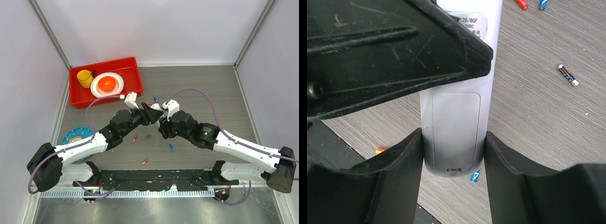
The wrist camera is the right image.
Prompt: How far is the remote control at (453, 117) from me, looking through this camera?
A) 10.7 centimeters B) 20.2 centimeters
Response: A)

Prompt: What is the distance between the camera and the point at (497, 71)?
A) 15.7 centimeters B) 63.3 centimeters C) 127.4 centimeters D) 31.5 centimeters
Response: D)

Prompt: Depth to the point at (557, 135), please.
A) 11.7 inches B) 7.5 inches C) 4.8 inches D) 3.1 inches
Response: A)

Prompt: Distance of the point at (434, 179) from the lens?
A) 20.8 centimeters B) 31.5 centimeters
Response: B)

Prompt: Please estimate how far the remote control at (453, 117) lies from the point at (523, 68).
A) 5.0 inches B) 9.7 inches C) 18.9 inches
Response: B)

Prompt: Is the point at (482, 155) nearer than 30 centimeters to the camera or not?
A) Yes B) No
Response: A)

